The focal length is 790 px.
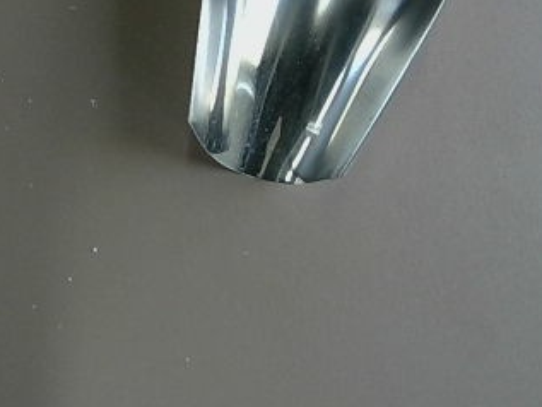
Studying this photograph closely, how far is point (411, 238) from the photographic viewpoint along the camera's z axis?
0.35 metres

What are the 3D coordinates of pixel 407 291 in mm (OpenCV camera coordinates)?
(59, 38, 356)

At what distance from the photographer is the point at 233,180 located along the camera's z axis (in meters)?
0.34

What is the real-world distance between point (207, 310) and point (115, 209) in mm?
59

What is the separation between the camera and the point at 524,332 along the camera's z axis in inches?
14.29

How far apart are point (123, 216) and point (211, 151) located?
0.157ft

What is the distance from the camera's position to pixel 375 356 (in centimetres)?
35.6

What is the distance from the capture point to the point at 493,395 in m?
0.36

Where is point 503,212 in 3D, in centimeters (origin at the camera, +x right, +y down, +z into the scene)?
(10.2, 0.4, 35.9)

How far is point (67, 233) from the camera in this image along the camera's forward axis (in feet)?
1.10

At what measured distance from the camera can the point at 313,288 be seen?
1.151 feet

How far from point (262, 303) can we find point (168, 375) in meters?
0.05

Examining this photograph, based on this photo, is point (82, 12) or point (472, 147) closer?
point (82, 12)

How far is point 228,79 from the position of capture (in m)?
0.33

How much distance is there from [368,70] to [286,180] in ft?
0.19

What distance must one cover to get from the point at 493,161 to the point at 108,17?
18.1 cm

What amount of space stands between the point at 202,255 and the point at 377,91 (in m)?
0.10

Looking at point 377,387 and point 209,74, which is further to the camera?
point 377,387

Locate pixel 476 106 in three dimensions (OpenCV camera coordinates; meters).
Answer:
(0.091, -0.043, 0.356)

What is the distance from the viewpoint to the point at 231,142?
1.098 feet
